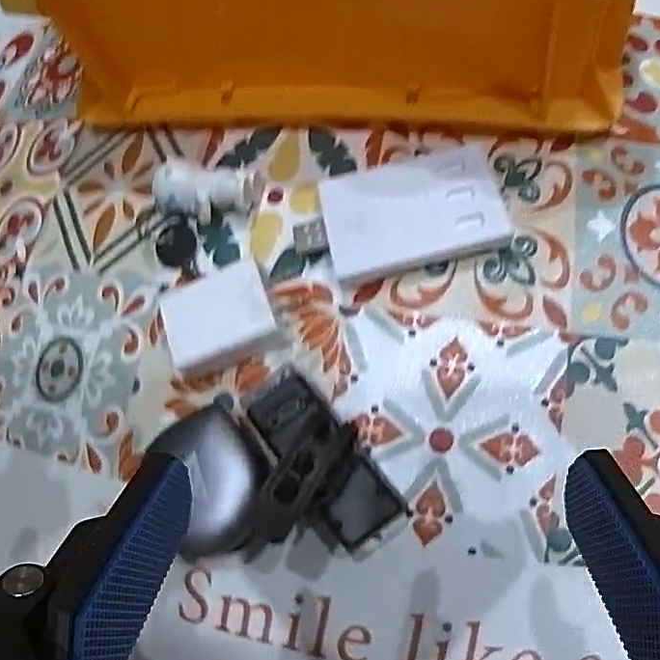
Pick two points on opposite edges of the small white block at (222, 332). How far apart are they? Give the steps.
Real size ≈ 3.8 cm
Edges: (201, 277), (234, 364)
Apparent size = √((234 - 201)² + (364 - 277)²) = 93 px
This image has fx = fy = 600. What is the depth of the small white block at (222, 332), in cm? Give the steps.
Distance from the camera = focal length · real size / apparent size = 600 · 3.8 / 93 = 24.5 cm
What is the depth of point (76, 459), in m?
0.242
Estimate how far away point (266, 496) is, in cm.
18.0
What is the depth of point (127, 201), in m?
0.290
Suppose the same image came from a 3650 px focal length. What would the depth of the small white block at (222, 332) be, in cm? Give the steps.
Distance from the camera = focal length · real size / apparent size = 3650 · 3.8 / 93 = 149.1 cm
